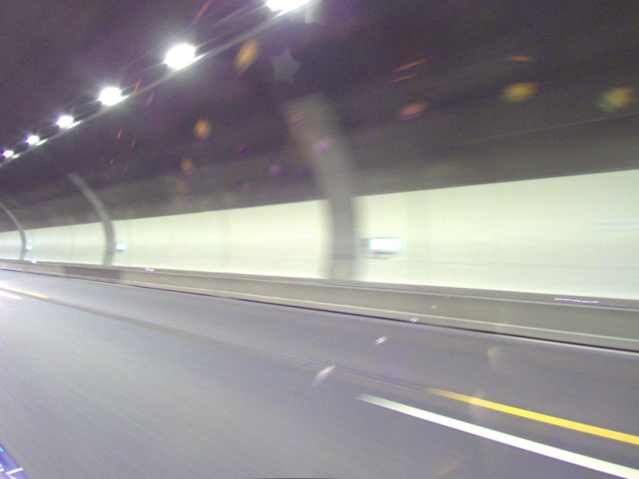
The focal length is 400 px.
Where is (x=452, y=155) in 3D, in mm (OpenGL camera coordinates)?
(3823, 2360, -11702)

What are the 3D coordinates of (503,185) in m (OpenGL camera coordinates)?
(5.05, 1.45, -11.25)

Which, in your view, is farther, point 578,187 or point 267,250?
point 267,250

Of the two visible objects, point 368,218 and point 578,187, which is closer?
point 578,187

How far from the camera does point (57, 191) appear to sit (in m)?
27.9

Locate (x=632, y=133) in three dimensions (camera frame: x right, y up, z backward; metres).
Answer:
(7.00, 2.31, -9.33)

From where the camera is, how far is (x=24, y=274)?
21.6 metres

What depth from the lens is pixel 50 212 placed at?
105 ft

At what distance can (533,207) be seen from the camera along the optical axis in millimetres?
10981

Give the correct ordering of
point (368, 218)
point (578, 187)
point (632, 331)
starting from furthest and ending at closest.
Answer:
1. point (368, 218)
2. point (578, 187)
3. point (632, 331)

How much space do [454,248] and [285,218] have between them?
6.97 m

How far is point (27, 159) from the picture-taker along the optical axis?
24834mm

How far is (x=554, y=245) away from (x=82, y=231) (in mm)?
30773

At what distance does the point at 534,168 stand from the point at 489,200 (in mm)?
1397

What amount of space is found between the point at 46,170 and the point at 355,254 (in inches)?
902

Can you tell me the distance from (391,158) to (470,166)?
235 centimetres

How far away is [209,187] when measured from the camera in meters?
18.5

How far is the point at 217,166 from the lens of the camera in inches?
678

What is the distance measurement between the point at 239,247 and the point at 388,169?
851cm

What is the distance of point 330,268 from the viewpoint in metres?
15.1

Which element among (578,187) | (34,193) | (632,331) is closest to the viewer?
(632,331)

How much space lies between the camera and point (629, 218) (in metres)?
9.81

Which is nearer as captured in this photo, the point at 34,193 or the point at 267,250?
the point at 267,250
